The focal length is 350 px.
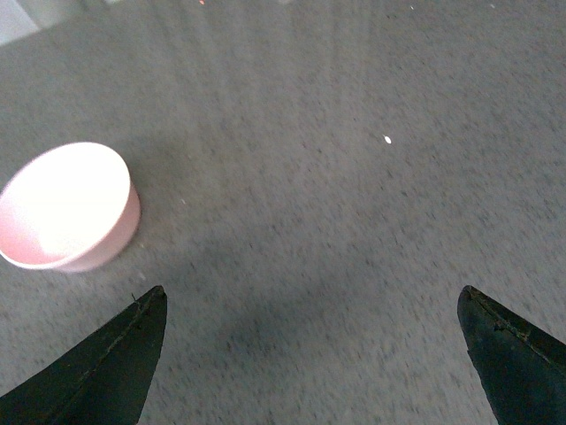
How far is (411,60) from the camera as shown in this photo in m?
0.389

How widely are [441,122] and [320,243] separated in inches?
6.81

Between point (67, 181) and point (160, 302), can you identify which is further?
point (67, 181)

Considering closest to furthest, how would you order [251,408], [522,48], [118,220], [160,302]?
1. [160,302]
2. [251,408]
3. [118,220]
4. [522,48]

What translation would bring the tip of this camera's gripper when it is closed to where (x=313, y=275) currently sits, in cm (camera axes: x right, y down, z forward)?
(1.6, 2.4, 17.7)

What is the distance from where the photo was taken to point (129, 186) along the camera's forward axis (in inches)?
11.00

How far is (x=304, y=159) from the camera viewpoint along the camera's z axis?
0.335m

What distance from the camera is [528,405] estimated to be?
7.5 cm

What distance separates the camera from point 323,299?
267 millimetres

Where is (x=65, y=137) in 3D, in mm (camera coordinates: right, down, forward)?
(-241, -88, 387)

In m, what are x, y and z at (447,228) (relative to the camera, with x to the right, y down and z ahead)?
(0.132, 0.010, 0.283)

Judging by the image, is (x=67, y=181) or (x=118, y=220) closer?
(x=118, y=220)

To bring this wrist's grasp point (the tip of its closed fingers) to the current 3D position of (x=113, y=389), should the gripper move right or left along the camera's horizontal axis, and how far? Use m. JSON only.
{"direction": "left", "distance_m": 0.044}

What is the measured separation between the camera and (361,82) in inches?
14.96

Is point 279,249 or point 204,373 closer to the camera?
point 204,373

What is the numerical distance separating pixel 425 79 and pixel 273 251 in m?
0.249

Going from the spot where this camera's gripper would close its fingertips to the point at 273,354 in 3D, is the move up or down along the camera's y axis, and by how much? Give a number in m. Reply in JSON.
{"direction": "down", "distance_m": 0.076}

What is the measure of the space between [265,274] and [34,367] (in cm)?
18.7

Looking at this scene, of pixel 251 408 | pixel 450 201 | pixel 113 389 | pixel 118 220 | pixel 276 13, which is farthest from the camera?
pixel 276 13

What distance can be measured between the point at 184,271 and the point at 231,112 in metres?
0.181

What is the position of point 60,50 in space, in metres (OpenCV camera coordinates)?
(-0.303, -0.225, 0.474)

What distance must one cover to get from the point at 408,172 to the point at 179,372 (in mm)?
249

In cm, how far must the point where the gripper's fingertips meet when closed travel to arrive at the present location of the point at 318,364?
16.6

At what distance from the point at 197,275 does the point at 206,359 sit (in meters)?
0.066

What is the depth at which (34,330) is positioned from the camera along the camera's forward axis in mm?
279

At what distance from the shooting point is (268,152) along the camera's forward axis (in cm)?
34.5

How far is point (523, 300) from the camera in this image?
0.250 m
